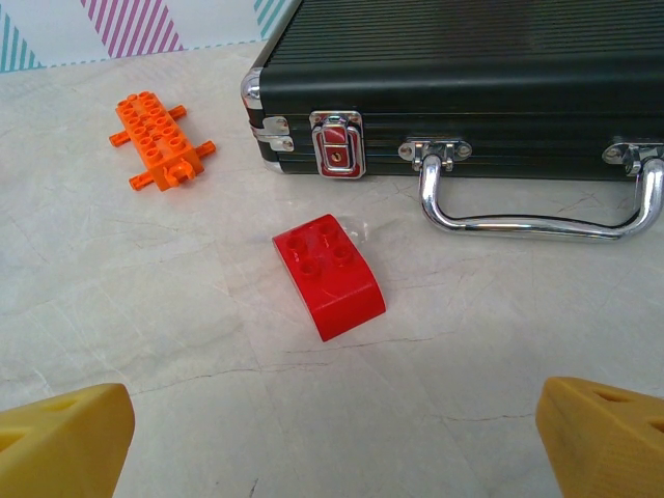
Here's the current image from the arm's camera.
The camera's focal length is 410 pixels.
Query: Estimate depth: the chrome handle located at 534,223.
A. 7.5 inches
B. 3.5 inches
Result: A
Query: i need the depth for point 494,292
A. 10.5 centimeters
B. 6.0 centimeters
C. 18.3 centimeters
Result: C
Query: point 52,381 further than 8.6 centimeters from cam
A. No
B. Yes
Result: B
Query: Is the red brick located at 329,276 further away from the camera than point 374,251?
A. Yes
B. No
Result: B
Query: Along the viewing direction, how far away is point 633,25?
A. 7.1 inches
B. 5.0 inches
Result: A
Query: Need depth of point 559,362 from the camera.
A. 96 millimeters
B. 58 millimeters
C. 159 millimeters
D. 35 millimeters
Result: C
